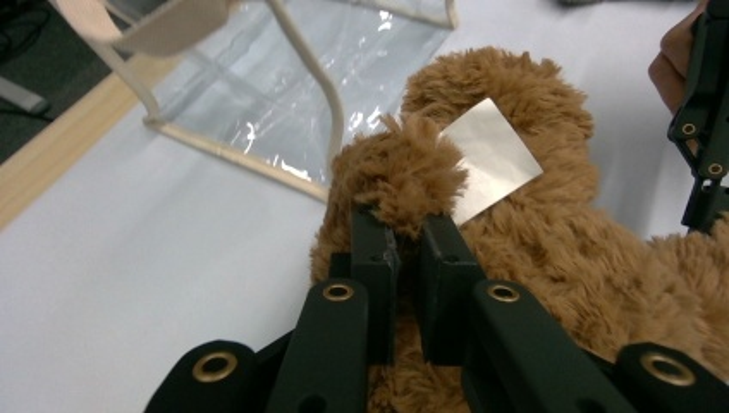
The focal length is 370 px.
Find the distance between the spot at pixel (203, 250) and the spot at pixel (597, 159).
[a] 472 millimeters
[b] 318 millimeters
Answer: [b] 318 millimeters
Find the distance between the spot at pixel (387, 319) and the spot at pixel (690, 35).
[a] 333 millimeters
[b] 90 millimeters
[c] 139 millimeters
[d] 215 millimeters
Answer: [d] 215 millimeters
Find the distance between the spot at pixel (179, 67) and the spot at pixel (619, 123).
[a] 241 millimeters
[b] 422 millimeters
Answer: [b] 422 millimeters
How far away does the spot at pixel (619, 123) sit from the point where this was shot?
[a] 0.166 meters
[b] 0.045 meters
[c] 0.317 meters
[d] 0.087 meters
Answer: [c] 0.317 meters
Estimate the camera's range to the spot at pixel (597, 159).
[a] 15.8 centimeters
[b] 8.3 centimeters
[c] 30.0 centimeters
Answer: [c] 30.0 centimeters
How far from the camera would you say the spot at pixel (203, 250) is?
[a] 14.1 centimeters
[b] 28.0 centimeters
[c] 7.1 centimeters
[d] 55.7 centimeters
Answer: [b] 28.0 centimeters
